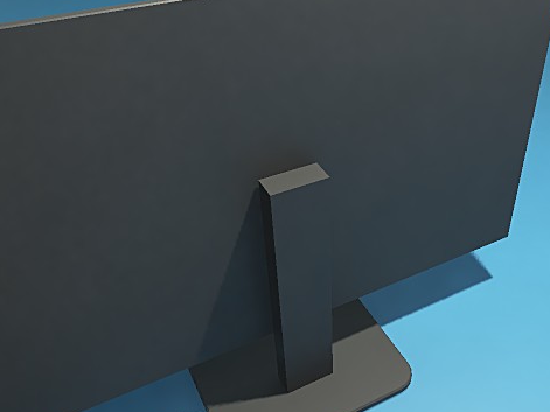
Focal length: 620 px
The estimated depth of pixel [250, 326] from the camera is 637mm.
The estimated depth of the monitor at [200, 184] from the camera is 516mm.
The estimated depth of pixel [340, 270] from the camera is 647mm.
The estimated depth of pixel [485, 117] from the camera is 609mm.
The estimated depth of pixel [284, 44] from the camera is 474mm.
